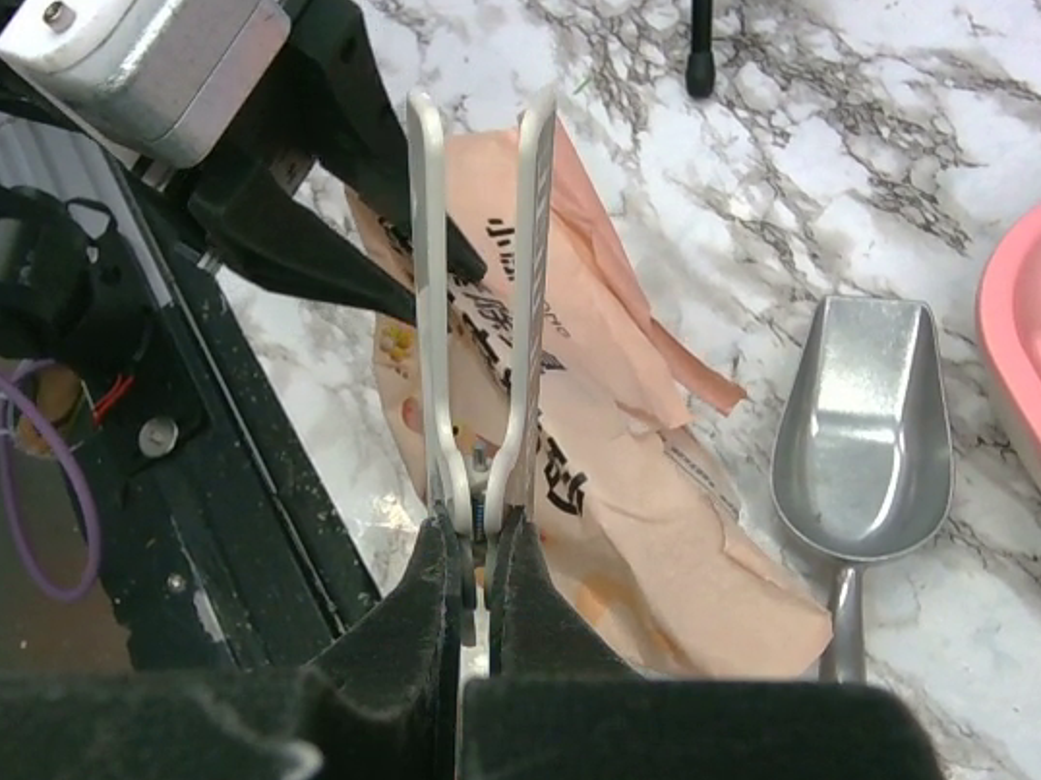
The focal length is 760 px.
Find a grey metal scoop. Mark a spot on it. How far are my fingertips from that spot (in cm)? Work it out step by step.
Where the fingertips would meet: pixel (488, 538), depth ≈ 14.9 cm
Grey metal scoop: pixel (865, 451), depth ≈ 39.2 cm
Ahead = object depth − fingertip depth = 39.2 − 14.9 = 24.3 cm
Right of the fingertips ≈ 18.5 cm
Down from the fingertips ≈ -1.2 cm
Total distance = √(ahead² + right² + down²) = √(24.3² + 18.5² + (-1.2)²) = 30.6 cm
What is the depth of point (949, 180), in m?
0.426
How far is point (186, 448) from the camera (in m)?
0.507
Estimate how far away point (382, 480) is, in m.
0.462
